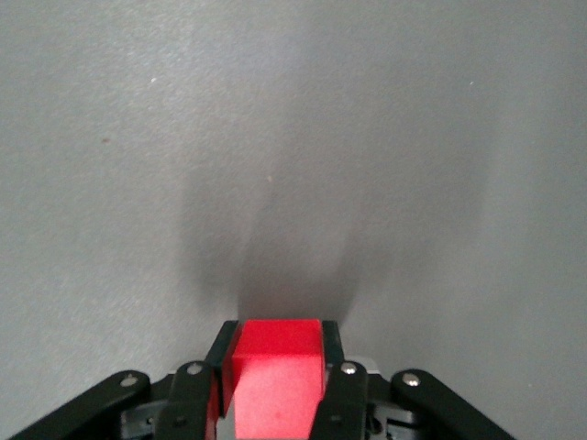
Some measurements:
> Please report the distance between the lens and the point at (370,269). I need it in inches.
About 7 inches
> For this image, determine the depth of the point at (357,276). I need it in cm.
About 17 centimetres
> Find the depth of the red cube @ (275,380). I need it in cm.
About 13 centimetres
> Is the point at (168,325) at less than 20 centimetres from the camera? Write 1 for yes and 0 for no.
1
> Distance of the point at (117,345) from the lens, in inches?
About 6 inches
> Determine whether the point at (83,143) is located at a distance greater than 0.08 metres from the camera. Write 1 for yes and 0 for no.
1
